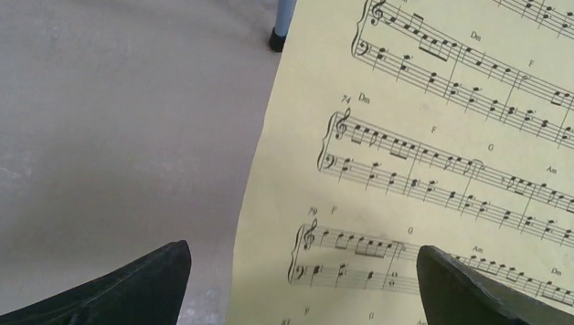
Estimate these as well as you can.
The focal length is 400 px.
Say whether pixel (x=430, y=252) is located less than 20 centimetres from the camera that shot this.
Yep
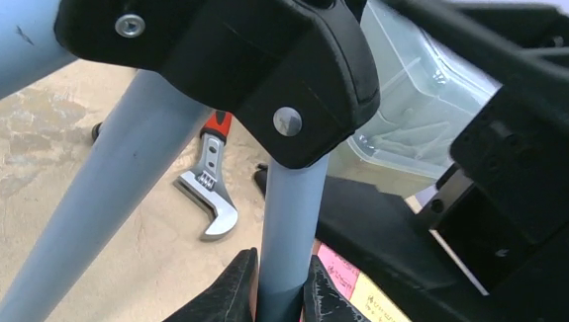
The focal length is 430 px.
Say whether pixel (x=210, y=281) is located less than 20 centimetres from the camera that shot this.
Nope
